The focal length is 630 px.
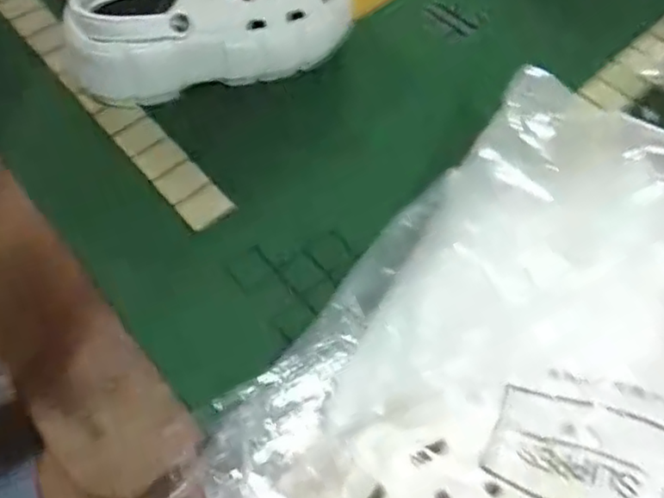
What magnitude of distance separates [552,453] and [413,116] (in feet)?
1.31

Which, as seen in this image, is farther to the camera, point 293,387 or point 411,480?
point 293,387

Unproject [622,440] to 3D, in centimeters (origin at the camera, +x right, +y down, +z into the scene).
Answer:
(13.4, 8.7, 33.0)

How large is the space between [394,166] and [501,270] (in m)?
0.28

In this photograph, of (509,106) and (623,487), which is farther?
(509,106)

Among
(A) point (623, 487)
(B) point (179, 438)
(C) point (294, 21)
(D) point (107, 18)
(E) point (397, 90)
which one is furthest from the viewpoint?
(E) point (397, 90)

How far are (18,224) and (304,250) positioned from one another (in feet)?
0.75

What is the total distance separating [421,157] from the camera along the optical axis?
682mm

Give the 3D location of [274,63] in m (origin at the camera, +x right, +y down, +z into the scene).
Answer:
(-0.053, -0.169, 0.548)

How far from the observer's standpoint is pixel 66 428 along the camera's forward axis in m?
0.42

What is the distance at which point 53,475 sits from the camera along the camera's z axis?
0.42m

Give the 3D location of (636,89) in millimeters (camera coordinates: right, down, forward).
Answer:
(282, -154, 615)

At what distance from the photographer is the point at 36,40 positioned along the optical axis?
562 mm

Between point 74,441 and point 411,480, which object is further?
point 74,441

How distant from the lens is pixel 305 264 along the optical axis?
0.50 metres

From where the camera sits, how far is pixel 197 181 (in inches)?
20.04

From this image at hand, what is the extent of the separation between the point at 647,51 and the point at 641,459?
442mm

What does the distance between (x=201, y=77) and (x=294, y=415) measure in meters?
0.29

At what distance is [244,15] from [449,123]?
0.26m

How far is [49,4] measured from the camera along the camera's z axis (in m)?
0.57

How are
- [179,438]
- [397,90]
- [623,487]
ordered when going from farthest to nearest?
1. [397,90]
2. [179,438]
3. [623,487]

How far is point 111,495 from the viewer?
1.339 feet

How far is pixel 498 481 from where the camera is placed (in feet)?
1.14
